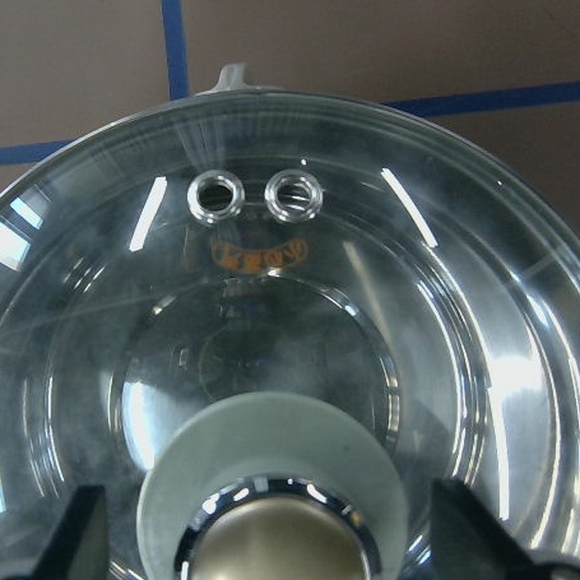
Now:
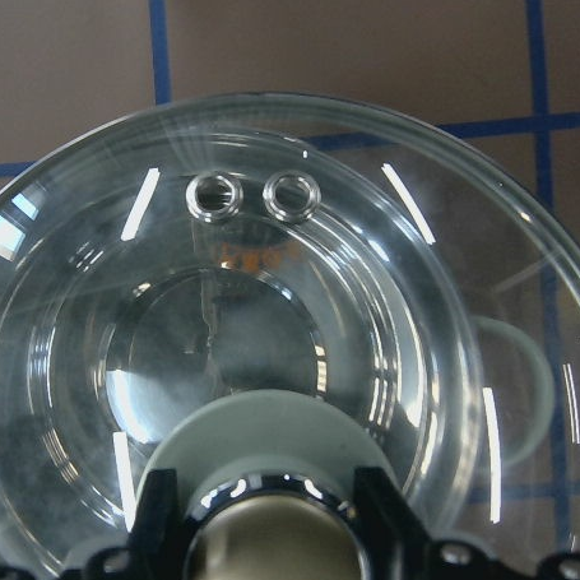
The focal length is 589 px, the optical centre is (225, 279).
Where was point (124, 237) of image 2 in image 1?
[136, 247]
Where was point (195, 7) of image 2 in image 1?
out of view
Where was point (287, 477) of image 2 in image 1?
moved
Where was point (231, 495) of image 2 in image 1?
moved
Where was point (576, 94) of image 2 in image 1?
out of view
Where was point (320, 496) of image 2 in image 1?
moved
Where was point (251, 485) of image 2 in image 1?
moved
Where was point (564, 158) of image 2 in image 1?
out of view
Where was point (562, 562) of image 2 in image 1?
on the gripper
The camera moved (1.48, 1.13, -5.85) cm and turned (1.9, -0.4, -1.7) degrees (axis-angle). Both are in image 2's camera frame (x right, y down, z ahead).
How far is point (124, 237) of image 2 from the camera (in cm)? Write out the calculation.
In image 1: (136, 247)
Lens distortion: small
Without the rotation = (136, 247) rotated by (-1.9, 0.4, 1.7) degrees = (141, 264)
Disparity in y = 264 - 237 = 27 px
Pixels from centre = 264 - 279 = -15 px
Depth = (focal length * move down - pixels from centre * move ahead) / disparity = (589 * 1.13 - (-15) * (-5.85)) / 27 = (665.57 - 87.75) / 27 = 577.82 / 27 = 21.4 cm
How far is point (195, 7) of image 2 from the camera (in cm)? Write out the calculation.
In image 1: out of view, so can't triangulate
Depth ~ 37.0 cm
